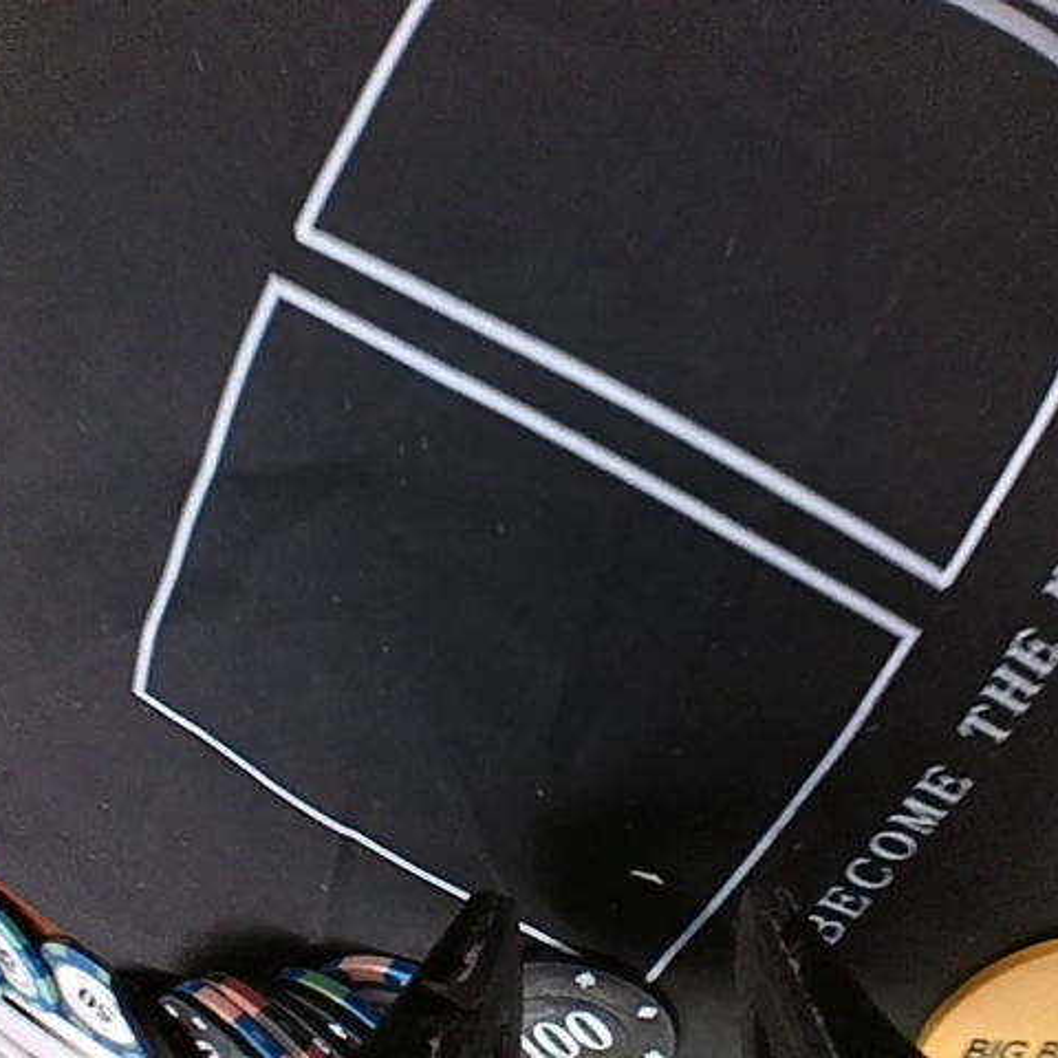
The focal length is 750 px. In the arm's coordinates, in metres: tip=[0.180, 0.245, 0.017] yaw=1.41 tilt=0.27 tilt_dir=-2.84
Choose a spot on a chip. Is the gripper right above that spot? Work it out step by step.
Chip: pixel (578, 1008)
Where the gripper would land: (633, 895)
Error right in the picture ≈ -0.009 m
Error up in the picture ≈ -0.024 m
Picture right, in the arm's axes = (cos(yaw), sin(yaw)) = (cos(1.41), sin(1.41)) = (0.160, 0.987)
Picture up, in the arm's axes = (-sin(yaw), cos(yaw)) = (-0.987, 0.160)
Move = error right * picture right + error up * picture up = -0.009 * (0.160, 0.987) + (-0.024) * (-0.987, 0.160) = (0.022, -0.013) m
Goal = tip + move = (0.180, 0.245) + (0.022, -0.013) = (0.202, 0.232) m
Length of the move = sqrt(0.022^2 + (-0.013)^2) = 0.026 m
Lined up (within 0.02 m)? 0.026 >= 0.02, so no
